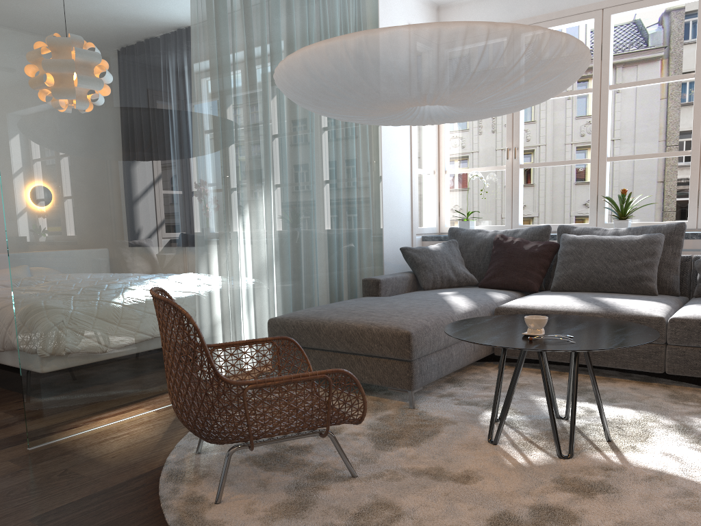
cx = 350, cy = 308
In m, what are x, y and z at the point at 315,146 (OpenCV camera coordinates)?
(-0.23, -1.09, 4.07)

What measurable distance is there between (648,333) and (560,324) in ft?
1.18

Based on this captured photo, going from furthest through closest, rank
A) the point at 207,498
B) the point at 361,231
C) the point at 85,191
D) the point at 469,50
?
the point at 361,231, the point at 85,191, the point at 469,50, the point at 207,498

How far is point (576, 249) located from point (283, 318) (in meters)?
2.07

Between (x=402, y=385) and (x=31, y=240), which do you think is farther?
(x=402, y=385)

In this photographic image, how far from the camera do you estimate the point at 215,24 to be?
3.31 meters

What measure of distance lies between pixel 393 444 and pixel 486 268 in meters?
2.35

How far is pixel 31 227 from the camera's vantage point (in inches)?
101

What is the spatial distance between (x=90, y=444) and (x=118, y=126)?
1480 mm

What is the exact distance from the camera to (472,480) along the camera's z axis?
2164 mm

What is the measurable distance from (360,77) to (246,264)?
59.3 inches

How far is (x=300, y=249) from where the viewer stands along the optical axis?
13.1ft

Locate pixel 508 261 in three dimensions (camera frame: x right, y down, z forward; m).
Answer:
(1.13, -0.34, 4.33)

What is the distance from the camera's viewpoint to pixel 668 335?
3.18 meters

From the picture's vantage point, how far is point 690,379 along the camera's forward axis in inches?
136

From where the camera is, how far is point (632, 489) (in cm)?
206

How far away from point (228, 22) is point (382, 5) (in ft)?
5.53

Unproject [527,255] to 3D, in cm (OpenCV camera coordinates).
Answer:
(125, -38, 428)

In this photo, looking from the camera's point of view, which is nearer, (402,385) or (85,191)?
(85,191)

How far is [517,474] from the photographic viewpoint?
2201mm

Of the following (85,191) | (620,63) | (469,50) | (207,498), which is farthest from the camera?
(620,63)

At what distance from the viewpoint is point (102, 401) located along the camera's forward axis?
114 inches

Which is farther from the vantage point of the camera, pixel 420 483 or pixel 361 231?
pixel 361 231
